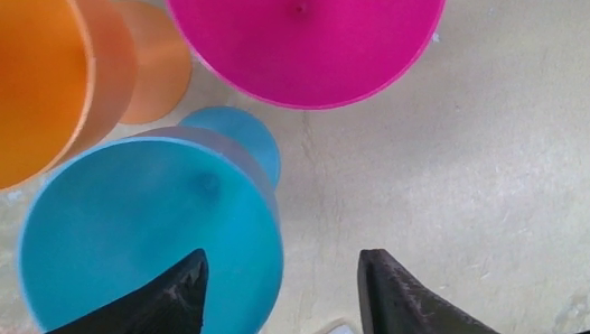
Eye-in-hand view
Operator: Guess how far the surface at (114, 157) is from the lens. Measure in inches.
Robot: Around 6.4 in.
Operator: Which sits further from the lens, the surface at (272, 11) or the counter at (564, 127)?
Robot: The counter at (564, 127).
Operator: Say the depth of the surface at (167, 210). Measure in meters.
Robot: Around 0.241 m.
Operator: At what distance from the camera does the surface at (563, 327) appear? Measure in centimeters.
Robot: Around 34.0 cm.
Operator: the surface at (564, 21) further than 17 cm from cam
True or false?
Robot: True.
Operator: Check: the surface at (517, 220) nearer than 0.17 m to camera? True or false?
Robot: False.
